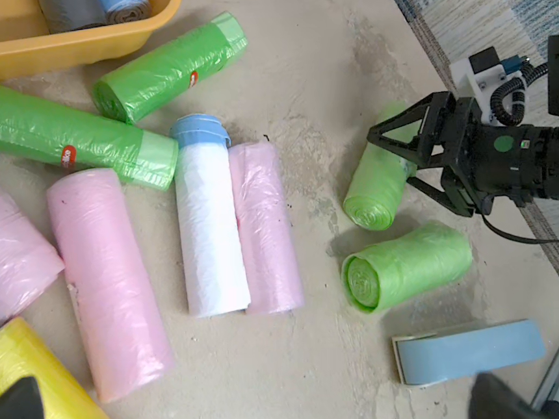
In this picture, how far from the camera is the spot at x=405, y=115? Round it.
42 centimeters.
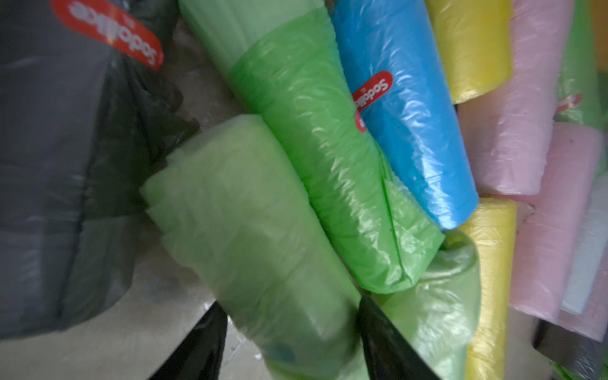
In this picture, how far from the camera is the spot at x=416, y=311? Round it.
11 centimeters.
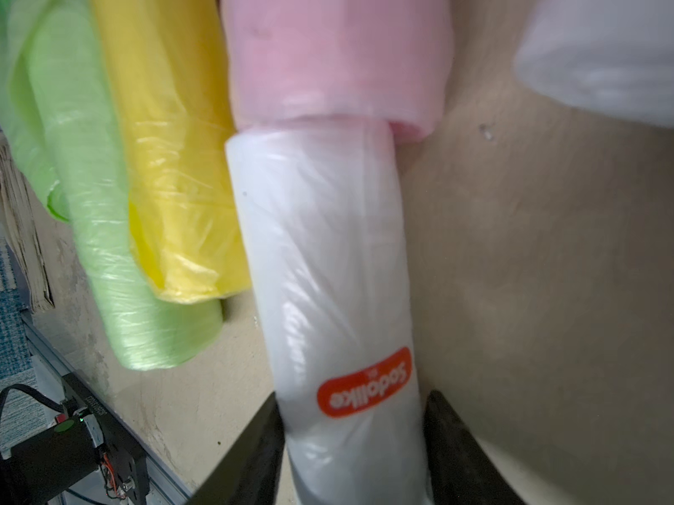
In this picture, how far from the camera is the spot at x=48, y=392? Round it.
51 centimeters.
